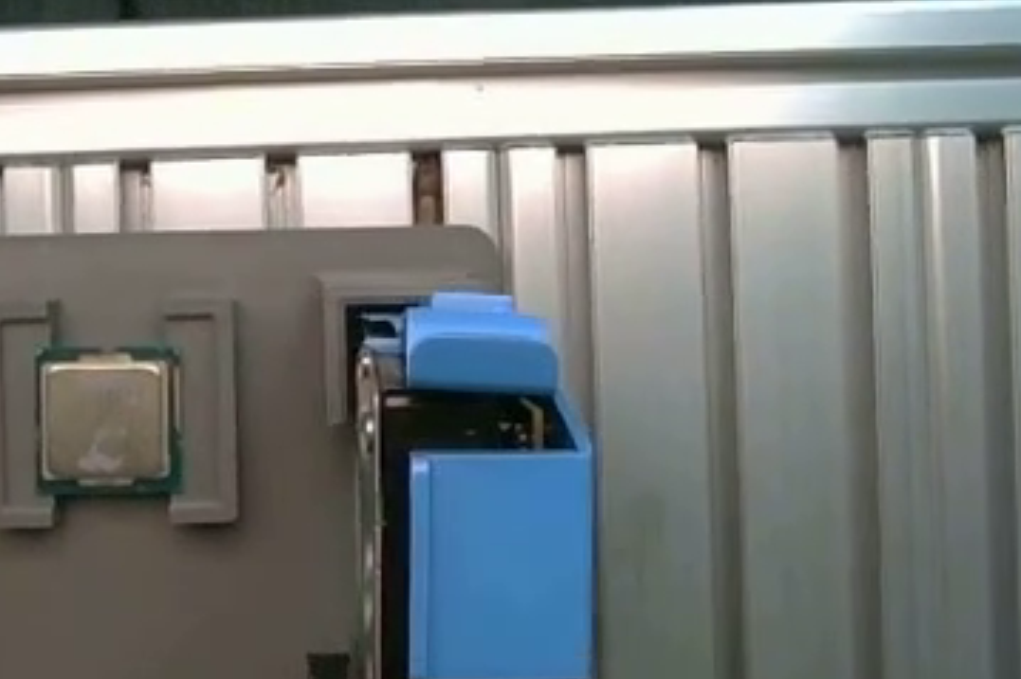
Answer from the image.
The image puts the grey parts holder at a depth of 298 mm.
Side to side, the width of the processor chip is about 36 mm.
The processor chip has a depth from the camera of 286 mm.
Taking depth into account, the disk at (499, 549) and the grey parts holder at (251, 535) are 193 mm apart.
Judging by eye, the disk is 117 mm from the camera.
